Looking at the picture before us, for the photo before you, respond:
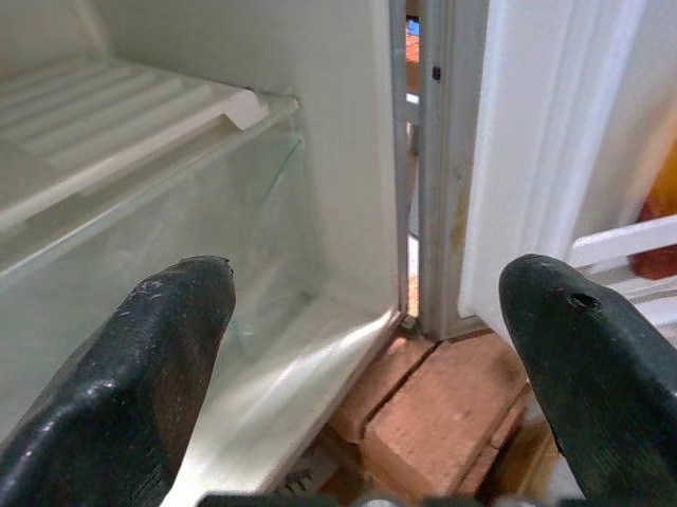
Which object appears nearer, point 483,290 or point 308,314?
point 483,290

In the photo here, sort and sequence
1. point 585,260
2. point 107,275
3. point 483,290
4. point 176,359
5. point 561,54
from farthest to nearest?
point 483,290
point 585,260
point 107,275
point 561,54
point 176,359

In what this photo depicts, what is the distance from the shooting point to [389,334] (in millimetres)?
473

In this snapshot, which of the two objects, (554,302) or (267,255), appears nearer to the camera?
(554,302)

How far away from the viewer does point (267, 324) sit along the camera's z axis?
0.444m

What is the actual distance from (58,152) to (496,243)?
30.7cm

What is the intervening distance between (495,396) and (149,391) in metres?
0.460

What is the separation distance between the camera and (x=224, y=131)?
11.90 inches

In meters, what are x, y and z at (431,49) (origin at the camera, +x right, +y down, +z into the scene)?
(0.054, -0.130, 0.276)

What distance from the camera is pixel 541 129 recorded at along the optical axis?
254mm

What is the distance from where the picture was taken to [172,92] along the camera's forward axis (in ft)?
1.030

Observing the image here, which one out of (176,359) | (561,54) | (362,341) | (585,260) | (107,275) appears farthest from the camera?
(362,341)

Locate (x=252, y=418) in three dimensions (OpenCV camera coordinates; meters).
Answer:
(-0.086, 0.154, 0.389)

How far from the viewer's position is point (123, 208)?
10.09 inches

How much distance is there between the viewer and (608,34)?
200 mm

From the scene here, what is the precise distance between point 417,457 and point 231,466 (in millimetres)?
177

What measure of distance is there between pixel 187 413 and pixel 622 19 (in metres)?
0.233

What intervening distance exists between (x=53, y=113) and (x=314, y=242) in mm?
250

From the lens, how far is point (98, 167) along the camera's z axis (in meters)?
0.243

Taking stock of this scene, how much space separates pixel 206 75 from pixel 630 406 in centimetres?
41.5

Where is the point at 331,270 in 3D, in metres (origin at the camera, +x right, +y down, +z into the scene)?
(-0.016, 0.023, 0.478)

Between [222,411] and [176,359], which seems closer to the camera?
[176,359]

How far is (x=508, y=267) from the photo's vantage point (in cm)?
10.2
